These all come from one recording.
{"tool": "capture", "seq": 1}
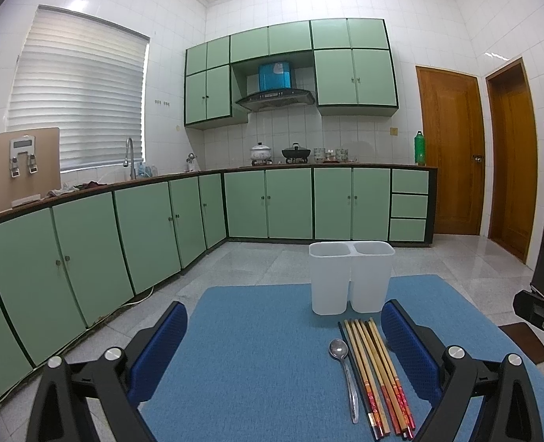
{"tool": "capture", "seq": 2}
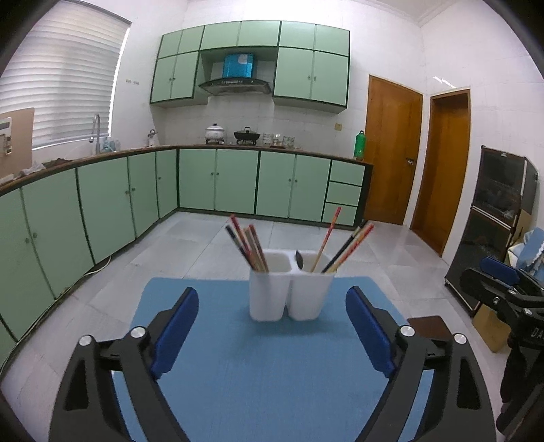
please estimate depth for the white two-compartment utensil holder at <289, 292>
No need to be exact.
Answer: In camera coordinates, the white two-compartment utensil holder at <289, 292> has a depth of 36 cm.
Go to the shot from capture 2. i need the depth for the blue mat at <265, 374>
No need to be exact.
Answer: The z-distance from the camera to the blue mat at <265, 374> is 27 cm.
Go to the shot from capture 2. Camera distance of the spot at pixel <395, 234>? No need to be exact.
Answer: In camera coordinates, the spot at pixel <395, 234> has a depth of 229 cm.
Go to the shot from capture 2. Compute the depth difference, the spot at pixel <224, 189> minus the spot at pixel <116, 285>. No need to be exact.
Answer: Relative to the spot at pixel <116, 285>, the spot at pixel <224, 189> is further back by 116 cm.
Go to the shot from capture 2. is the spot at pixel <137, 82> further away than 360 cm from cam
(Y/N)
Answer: N
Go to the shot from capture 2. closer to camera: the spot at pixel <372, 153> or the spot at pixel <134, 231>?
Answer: The spot at pixel <372, 153> and the spot at pixel <134, 231> differ in depth, and the closer of them is the spot at pixel <134, 231>.
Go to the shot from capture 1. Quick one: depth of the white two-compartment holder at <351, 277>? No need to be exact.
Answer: The camera is separated from the white two-compartment holder at <351, 277> by 39 cm.
